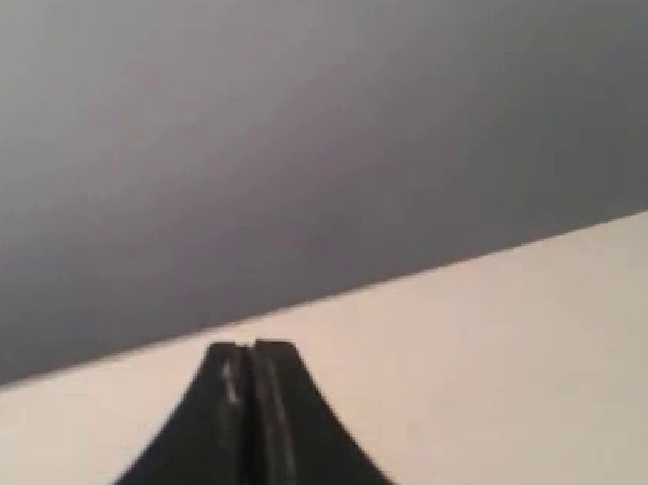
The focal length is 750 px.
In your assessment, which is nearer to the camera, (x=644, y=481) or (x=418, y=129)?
(x=644, y=481)

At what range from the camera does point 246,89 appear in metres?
0.92

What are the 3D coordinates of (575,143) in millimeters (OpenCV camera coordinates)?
(315, -126, 986)

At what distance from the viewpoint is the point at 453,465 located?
524mm

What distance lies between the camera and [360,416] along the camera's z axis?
23.48 inches

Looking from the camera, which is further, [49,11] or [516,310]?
[49,11]

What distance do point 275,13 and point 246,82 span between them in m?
0.09

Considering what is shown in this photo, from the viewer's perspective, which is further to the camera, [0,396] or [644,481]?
[0,396]

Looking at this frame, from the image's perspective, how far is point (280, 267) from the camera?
1020 mm

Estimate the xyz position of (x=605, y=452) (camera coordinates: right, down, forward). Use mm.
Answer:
(172, 128, 496)

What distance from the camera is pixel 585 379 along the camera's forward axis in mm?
558

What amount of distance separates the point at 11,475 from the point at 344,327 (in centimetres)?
32.8

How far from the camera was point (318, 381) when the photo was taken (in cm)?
65.3

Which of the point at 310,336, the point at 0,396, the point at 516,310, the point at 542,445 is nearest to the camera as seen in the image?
the point at 542,445

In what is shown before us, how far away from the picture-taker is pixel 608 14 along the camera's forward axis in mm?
923

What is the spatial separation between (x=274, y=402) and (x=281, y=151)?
2.848ft

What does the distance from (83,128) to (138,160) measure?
0.08 m

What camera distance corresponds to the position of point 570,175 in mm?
1004

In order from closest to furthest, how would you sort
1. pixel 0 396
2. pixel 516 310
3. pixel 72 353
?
pixel 516 310 → pixel 0 396 → pixel 72 353

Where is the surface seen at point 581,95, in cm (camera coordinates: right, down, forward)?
(31.5, -18.2, 96.1)

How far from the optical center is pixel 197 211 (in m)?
0.98

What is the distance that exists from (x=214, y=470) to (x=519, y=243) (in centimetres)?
99.0

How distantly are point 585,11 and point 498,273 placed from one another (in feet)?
1.30
